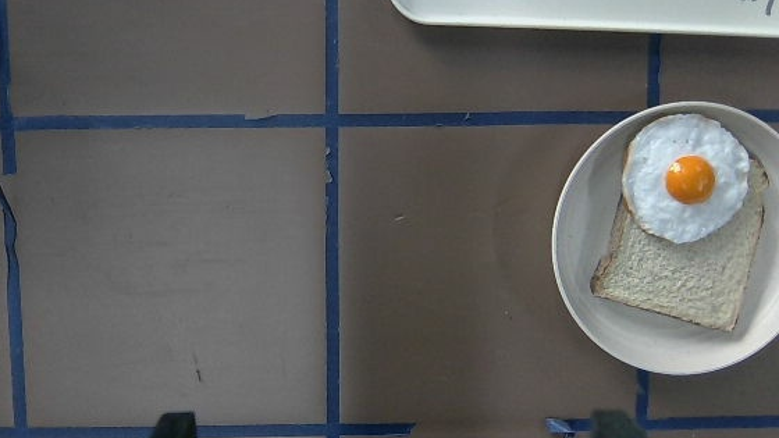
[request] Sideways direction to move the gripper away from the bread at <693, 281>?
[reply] left
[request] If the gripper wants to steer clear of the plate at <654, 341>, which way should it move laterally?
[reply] left
